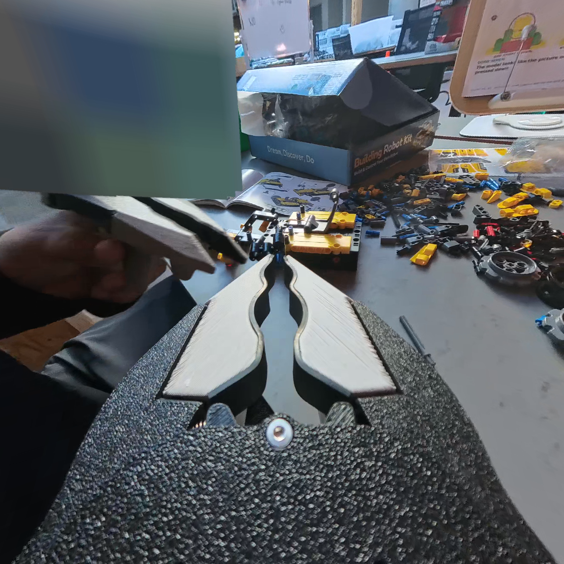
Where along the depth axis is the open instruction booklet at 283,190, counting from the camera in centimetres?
~39.5 cm

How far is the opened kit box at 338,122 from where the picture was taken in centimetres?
~34.3 cm

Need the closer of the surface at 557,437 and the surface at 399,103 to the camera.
the surface at 557,437

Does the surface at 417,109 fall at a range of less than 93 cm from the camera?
yes

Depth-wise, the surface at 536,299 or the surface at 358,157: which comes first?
the surface at 536,299

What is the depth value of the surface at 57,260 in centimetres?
~17.1 cm

